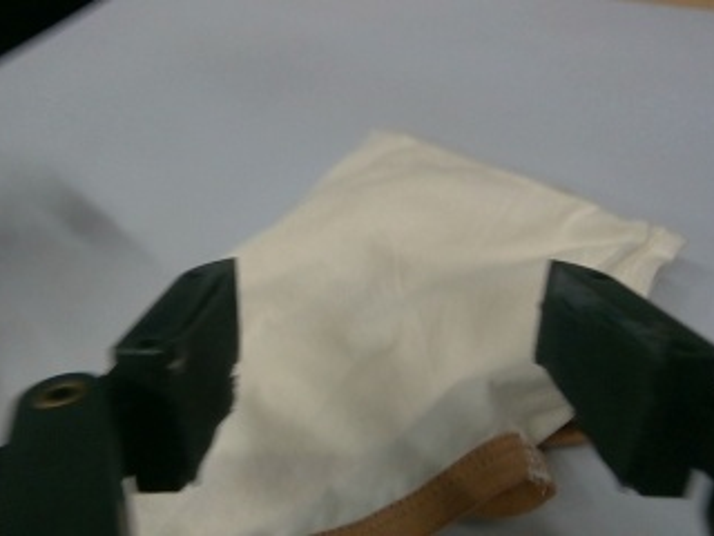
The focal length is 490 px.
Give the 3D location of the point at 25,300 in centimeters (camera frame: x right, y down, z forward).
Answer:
(-17.0, 1.7, 24.1)

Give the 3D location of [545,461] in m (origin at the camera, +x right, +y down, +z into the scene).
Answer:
(0.057, 0.058, 0.148)

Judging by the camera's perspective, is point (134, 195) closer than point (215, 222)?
No

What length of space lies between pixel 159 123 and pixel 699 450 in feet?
1.09

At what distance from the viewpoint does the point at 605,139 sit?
225 millimetres

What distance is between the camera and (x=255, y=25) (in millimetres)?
385

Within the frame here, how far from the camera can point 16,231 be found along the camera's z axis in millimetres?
282

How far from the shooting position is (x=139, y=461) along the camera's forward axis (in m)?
0.07

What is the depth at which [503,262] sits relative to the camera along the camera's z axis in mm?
182

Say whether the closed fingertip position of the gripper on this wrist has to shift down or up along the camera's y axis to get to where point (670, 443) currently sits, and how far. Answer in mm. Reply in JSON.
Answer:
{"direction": "down", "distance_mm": 18}

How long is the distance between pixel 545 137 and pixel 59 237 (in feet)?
0.87

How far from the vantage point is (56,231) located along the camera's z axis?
0.27m

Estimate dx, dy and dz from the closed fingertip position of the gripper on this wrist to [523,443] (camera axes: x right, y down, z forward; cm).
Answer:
(4.0, 4.1, 2.0)

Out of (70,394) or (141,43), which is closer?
(70,394)

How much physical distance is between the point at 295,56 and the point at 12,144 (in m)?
0.22

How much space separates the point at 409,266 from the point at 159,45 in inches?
13.39

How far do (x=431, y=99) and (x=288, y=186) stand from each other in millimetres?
95

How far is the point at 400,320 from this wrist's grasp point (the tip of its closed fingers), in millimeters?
73

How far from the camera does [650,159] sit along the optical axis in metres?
0.21

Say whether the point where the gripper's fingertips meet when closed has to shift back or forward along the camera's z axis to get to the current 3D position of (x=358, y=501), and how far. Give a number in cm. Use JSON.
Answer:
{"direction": "forward", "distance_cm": 3.5}

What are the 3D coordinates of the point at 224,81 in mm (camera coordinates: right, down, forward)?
(-94, -132, 338)

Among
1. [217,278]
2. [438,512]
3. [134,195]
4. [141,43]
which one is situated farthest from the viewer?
[141,43]

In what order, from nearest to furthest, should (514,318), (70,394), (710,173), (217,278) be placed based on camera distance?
(70,394)
(217,278)
(514,318)
(710,173)

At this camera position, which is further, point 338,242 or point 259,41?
point 259,41

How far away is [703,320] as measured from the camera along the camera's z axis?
16.5 centimetres

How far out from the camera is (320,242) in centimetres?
21.1

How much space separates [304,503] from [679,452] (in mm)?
115
